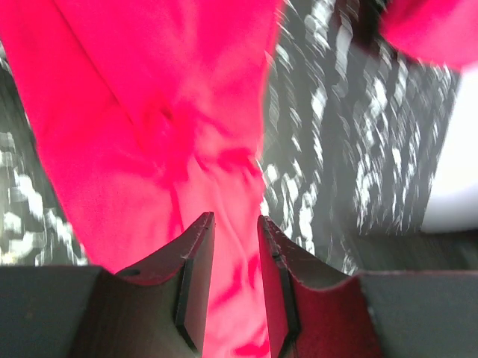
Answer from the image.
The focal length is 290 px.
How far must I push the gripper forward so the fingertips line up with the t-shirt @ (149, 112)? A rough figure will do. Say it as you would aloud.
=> eleven centimetres
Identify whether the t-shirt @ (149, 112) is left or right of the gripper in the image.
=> left
